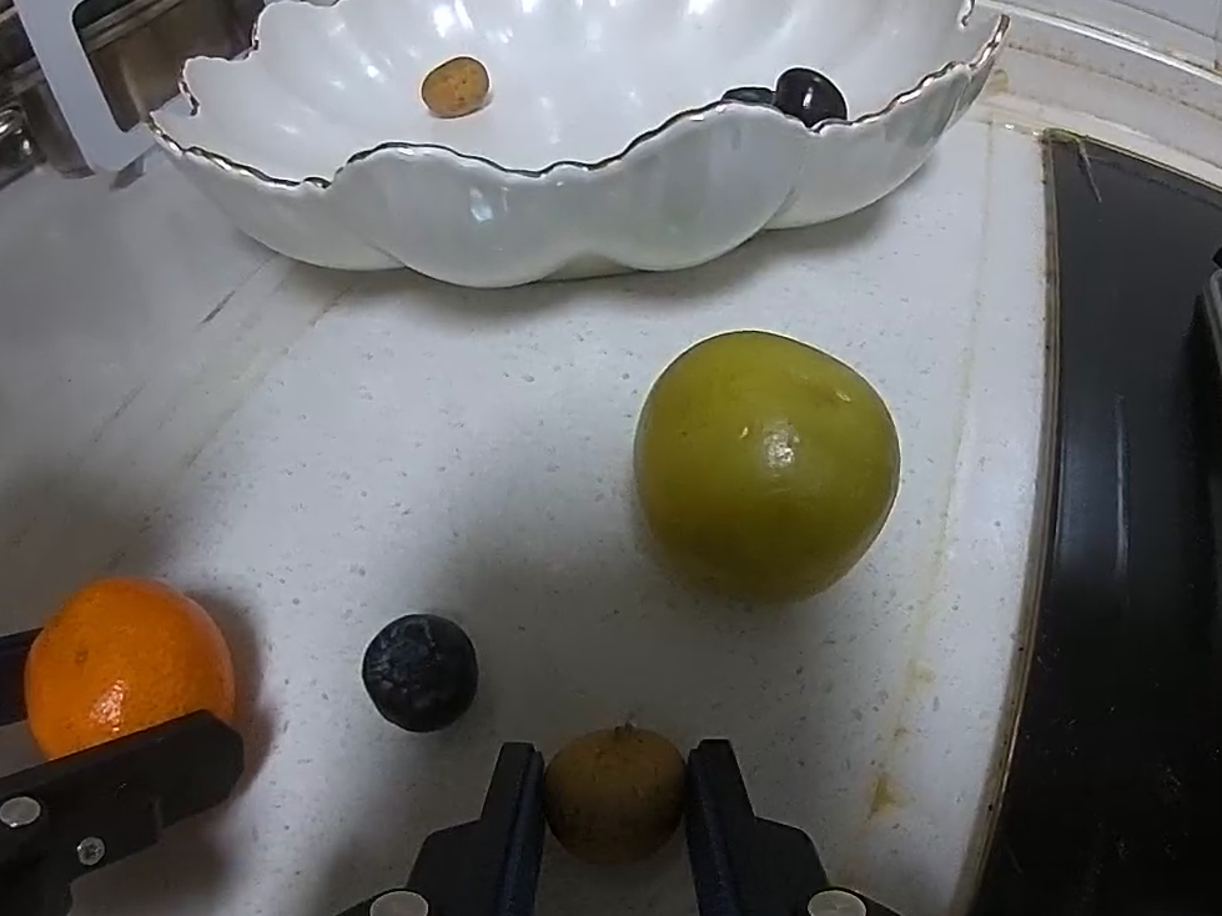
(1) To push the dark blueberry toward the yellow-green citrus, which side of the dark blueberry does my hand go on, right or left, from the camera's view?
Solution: Left.
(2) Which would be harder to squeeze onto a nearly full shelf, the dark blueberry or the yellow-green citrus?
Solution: The yellow-green citrus.
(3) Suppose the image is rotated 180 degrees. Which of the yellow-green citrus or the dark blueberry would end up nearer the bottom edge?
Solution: The yellow-green citrus.
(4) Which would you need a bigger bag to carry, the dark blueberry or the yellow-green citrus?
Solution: The yellow-green citrus.
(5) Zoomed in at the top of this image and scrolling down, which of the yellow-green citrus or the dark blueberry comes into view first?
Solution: The yellow-green citrus.
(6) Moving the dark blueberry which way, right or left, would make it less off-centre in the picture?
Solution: Right.
